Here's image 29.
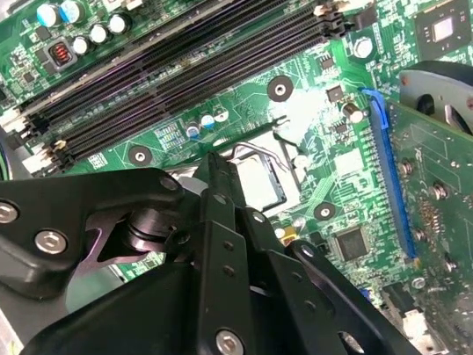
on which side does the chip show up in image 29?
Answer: right
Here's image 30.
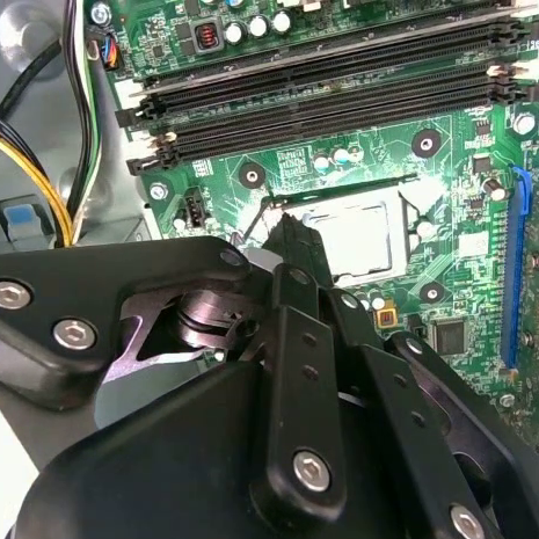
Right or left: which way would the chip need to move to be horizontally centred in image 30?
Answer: left
